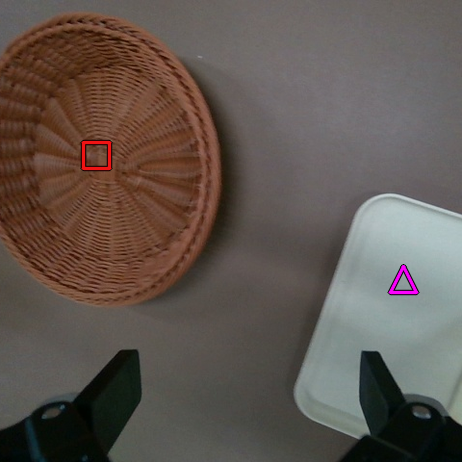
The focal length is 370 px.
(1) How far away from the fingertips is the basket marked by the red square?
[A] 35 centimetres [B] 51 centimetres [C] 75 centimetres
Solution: [A] 35 centimetres
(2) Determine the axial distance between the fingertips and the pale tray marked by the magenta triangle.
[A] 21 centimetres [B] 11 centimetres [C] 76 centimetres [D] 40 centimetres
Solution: [A] 21 centimetres
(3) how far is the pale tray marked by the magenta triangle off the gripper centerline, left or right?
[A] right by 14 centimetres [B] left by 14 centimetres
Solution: [A] right by 14 centimetres
